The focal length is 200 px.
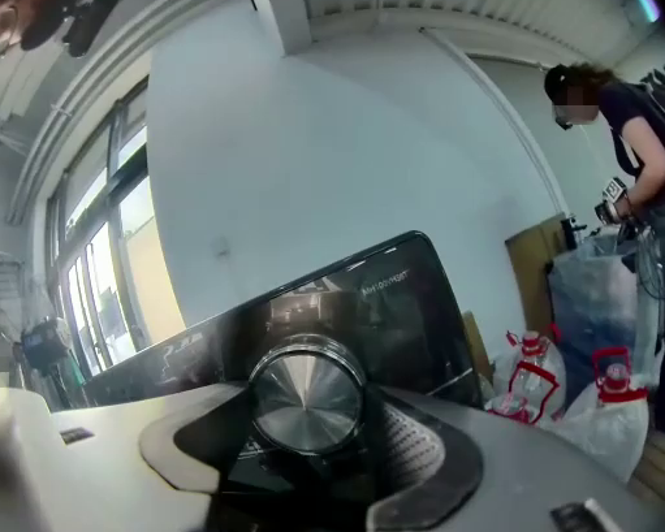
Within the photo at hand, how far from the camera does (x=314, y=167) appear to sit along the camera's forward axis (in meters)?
0.944

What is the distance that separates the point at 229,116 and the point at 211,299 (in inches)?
44.39

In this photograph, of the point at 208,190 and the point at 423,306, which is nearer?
the point at 423,306

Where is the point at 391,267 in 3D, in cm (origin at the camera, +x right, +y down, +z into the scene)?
(3.5, 0.0, 11.7)

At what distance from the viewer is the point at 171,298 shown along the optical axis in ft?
4.097

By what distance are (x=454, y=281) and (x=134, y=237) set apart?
2505 mm

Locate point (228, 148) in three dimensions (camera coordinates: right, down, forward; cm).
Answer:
(-57.6, -69.3, 97.2)

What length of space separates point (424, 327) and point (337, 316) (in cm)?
5.4

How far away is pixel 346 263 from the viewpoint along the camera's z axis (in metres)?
0.118

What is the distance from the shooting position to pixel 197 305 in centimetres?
89.7

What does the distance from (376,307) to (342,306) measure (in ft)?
0.066

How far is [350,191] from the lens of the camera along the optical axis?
36.58 inches

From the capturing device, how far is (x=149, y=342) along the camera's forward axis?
1.219 metres

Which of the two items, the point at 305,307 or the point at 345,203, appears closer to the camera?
the point at 305,307

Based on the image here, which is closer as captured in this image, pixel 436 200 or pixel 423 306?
pixel 423 306

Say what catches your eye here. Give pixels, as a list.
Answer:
- dial [306, 397]

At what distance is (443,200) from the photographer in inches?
36.23

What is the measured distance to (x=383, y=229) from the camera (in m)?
0.911
